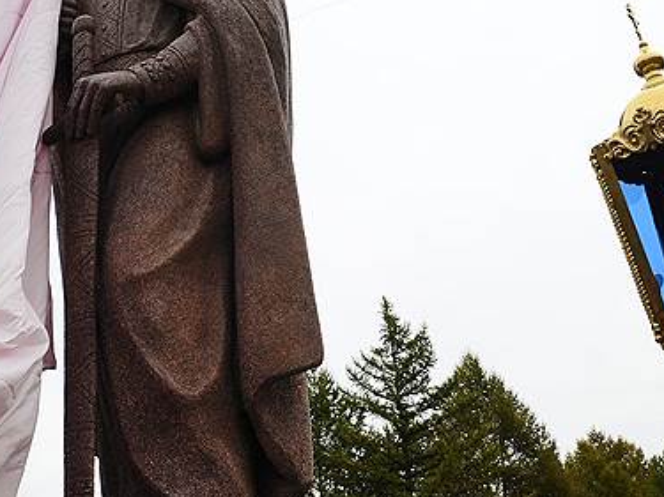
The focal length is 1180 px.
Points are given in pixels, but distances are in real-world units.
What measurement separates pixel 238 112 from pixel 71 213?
700mm

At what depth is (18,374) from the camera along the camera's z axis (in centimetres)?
317

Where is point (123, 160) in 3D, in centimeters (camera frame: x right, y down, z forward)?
(-77, -33, 430)

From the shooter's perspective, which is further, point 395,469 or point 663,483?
point 663,483

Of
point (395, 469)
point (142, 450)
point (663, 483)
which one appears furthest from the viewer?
point (663, 483)

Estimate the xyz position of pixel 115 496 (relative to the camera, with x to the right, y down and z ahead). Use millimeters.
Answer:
(-756, 867, 4054)

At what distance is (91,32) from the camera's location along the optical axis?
14.7 ft

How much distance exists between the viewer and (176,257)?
410cm

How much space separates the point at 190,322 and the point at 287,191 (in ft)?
1.91

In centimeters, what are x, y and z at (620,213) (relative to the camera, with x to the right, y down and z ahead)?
(66, -8, 275)

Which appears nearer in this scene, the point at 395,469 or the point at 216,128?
the point at 216,128

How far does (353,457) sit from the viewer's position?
3113 cm

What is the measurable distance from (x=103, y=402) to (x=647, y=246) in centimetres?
211

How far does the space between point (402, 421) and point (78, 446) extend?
1129 inches

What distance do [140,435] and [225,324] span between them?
48cm

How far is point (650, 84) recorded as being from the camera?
9.47 ft

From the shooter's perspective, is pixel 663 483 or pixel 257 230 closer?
pixel 257 230

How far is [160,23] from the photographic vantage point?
4.39m

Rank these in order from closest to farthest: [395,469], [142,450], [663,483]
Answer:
[142,450] < [395,469] < [663,483]

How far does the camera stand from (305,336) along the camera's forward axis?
4.01 meters

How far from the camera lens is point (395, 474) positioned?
3082 cm

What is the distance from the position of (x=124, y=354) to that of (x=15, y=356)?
85 centimetres

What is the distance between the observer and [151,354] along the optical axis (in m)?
3.99
